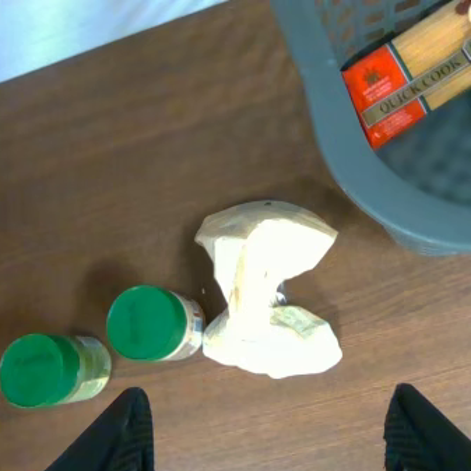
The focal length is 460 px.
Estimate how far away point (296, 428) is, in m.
0.437
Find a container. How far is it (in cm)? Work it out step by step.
Pixel: (55, 365)
Opposite edges: (55, 336), (55, 404)
Size in the image = 404 - 336 = 68 px
Physical size: about 6.1 cm
Distance = focal length * physical size / size in the image = 460 * 6.1 / 68 = 41.3 cm
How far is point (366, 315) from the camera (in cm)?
44.8
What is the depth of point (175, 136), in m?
0.528
